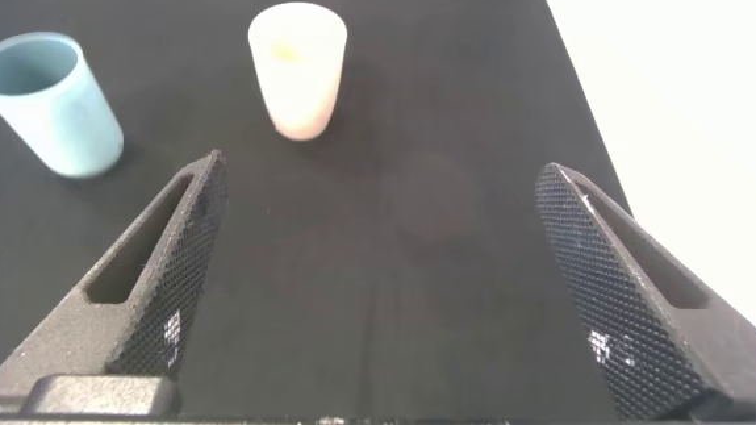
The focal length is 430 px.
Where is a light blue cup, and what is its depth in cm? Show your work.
Position in the image: (49, 111)
Opposite edges: (20, 135), (90, 69)
Size in pixels = √((90 - 20)² + (135 - 69)²) = 96 px
True size ≈ 7.2 cm
Depth = focal length · true size / size in pixels = 430 · 7.2 / 96 = 32.2 cm
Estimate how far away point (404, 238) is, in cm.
36.0
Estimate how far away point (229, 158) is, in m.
0.394
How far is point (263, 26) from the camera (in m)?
0.355
